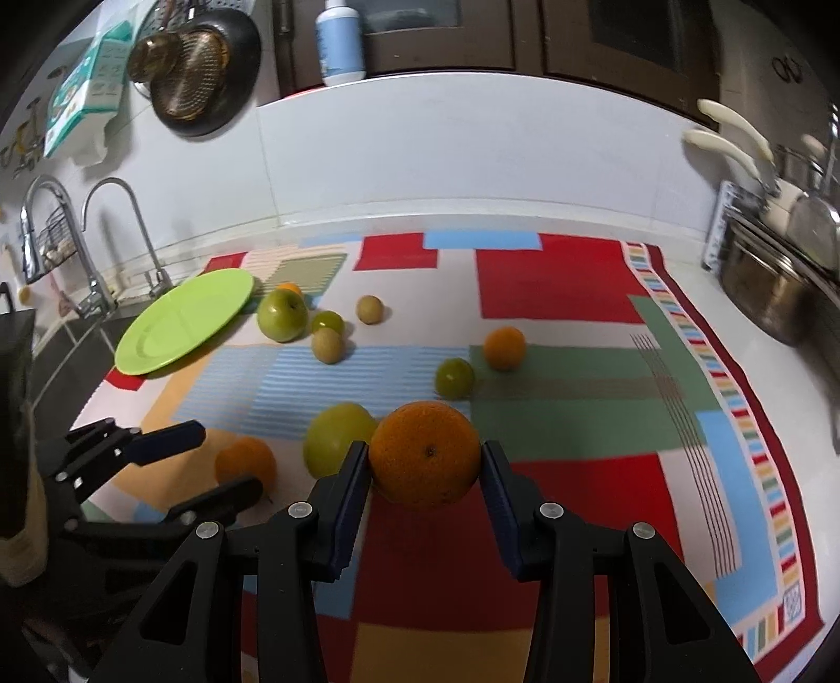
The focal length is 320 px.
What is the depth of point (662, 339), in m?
0.259
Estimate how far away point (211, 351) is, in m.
0.287
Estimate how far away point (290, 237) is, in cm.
44.8
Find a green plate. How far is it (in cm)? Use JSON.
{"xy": [199, 307], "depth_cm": 35.6}
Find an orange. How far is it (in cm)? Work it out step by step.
Pixel: (424, 454)
Edges: (368, 454), (480, 454)
Size in the image = 480 - 368 = 112 px
Actual size ≈ 3.8 cm
Distance = focal length · actual size / size in the image = 320 · 3.8 / 112 = 10.9 cm
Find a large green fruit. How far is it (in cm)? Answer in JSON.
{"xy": [281, 314], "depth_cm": 26.3}
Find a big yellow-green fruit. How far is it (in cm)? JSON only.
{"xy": [345, 423], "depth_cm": 15.9}
